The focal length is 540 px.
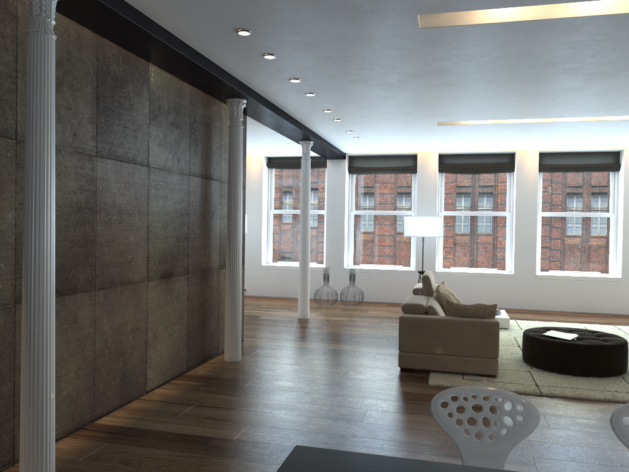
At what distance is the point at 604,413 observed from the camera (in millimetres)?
4494

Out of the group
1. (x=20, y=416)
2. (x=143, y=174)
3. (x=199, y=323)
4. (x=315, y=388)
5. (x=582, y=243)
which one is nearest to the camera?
(x=20, y=416)

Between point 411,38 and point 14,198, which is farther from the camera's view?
point 411,38

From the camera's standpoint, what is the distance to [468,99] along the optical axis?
6.25 metres

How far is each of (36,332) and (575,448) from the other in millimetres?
3594

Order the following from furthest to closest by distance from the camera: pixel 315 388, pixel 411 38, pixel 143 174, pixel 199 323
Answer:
pixel 199 323, pixel 315 388, pixel 143 174, pixel 411 38

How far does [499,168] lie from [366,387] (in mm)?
6846

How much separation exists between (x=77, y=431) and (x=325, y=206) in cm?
818

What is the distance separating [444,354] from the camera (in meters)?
5.59

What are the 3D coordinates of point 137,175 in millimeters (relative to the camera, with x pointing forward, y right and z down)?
(4612, -1495, -512)

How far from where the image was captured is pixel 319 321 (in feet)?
28.4

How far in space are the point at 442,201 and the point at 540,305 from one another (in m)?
2.72

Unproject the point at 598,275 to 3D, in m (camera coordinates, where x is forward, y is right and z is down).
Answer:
(10.27, 5.35, 0.75)

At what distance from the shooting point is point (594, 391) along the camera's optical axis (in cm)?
507

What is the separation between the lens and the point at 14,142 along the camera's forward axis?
3317 mm

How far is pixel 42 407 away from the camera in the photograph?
125 inches

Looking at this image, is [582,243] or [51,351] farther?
[582,243]

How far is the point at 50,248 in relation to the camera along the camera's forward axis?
126 inches

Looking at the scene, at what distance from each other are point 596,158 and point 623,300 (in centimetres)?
267

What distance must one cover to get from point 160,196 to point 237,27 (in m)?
1.70

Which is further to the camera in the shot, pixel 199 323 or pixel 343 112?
pixel 343 112

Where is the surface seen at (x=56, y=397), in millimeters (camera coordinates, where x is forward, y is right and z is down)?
(3717, -1758, 1105)

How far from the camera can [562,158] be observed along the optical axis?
34.0 feet
